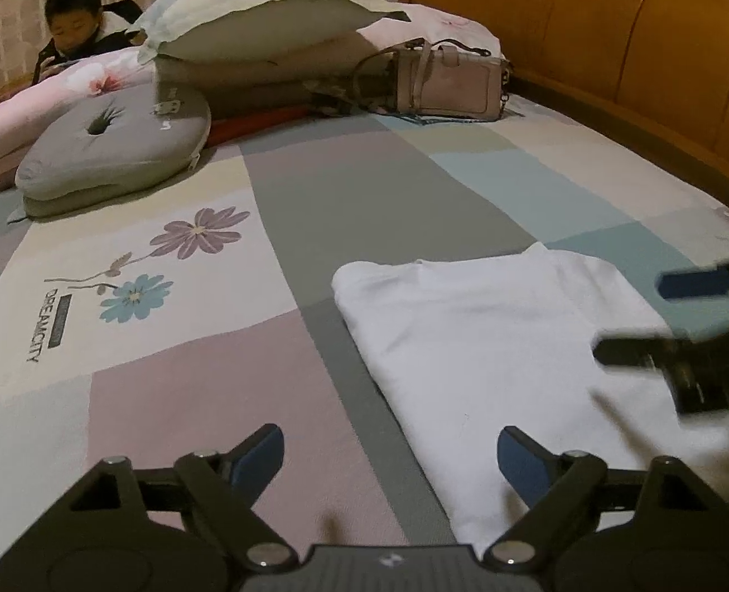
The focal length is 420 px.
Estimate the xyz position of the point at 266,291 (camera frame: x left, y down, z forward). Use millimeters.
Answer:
(78, -4, 327)

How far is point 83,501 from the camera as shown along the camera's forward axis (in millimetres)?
64

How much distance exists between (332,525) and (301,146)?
522 mm

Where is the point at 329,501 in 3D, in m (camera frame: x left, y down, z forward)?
(0.019, 0.105, 0.195)

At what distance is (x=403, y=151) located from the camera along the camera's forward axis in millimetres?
562

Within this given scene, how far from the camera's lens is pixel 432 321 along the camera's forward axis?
0.26 meters

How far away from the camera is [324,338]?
286 mm

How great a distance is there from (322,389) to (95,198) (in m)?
0.45

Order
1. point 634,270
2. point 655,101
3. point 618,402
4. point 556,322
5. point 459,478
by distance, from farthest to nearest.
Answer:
point 655,101 > point 634,270 > point 556,322 > point 618,402 > point 459,478

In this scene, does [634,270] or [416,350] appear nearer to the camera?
[416,350]

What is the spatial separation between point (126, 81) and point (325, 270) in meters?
0.61

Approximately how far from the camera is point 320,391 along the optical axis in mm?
251

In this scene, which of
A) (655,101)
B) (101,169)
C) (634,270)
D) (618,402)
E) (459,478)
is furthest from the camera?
(655,101)

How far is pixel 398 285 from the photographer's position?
0.952ft

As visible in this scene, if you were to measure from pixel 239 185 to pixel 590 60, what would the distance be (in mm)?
808

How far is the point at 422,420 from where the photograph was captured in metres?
0.21

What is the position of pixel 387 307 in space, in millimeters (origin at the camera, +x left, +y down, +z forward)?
(-15, 8, 271)

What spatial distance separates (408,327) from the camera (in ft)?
0.85

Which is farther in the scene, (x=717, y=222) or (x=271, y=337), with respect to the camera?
(x=717, y=222)

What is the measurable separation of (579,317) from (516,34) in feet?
3.34

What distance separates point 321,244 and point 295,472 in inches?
8.67

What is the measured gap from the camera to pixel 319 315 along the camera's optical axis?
11.95 inches
